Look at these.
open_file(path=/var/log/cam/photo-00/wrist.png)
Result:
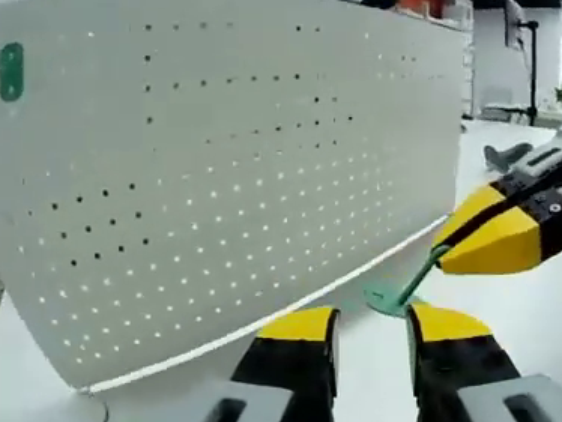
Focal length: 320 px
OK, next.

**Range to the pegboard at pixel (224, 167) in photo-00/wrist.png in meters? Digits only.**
0.301

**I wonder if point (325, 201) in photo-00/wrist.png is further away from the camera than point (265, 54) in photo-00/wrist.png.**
Yes.

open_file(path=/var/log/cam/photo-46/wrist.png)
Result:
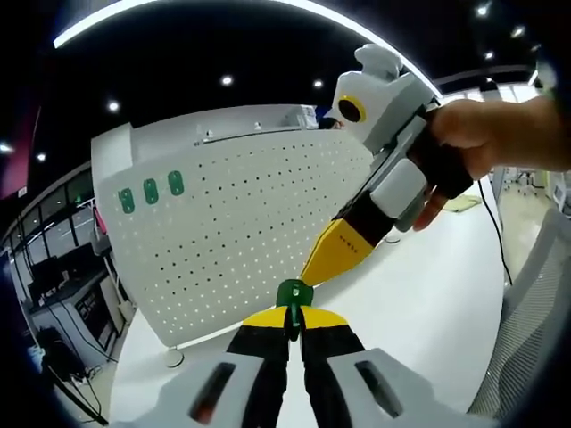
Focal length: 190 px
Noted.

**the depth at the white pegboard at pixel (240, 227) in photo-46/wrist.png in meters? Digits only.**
0.351

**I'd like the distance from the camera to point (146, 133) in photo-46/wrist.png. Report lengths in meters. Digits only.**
2.002

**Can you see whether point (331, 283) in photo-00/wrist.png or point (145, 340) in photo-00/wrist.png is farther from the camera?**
point (331, 283) in photo-00/wrist.png

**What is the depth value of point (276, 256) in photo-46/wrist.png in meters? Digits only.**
0.390

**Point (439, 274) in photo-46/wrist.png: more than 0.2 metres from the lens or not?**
Yes.

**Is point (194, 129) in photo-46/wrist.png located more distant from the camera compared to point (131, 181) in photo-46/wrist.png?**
Yes.

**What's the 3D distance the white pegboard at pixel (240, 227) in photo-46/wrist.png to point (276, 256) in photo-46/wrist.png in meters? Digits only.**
0.098

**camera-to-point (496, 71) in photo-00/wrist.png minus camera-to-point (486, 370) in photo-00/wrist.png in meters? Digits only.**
3.950

